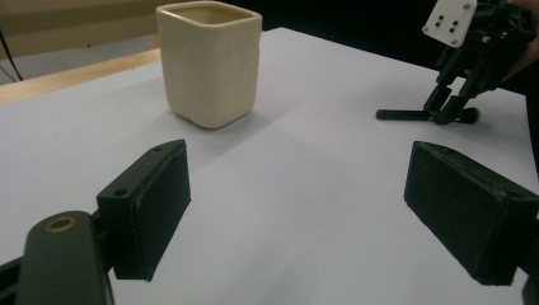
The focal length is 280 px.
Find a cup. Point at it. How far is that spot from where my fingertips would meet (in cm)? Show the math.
Where the fingertips would meet: pixel (294, 157), depth ~ 11.2 cm
Cup: pixel (210, 29), depth ~ 23.0 cm
Forward = object depth - fingertip depth = 23.0 - 11.2 = 11.8 cm
Right of the fingertips ~ -5.9 cm
Down from the fingertips ~ -10.5 cm
Distance = sqrt(forward**2 + right**2 + down**2) = sqrt(11.8**2 + (-5.9)**2 + (-10.5)**2) = 16.9 cm
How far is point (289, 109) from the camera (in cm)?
35.2
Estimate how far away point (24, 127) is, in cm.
27.2
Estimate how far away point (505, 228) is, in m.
0.064
